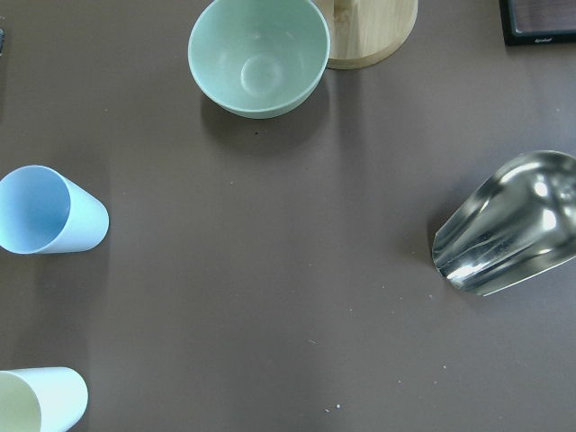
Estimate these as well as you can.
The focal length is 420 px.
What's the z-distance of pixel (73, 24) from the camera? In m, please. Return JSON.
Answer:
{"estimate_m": 0.478}
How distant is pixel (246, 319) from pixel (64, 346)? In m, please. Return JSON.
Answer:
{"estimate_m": 0.183}
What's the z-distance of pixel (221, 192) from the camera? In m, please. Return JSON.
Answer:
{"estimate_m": 0.425}
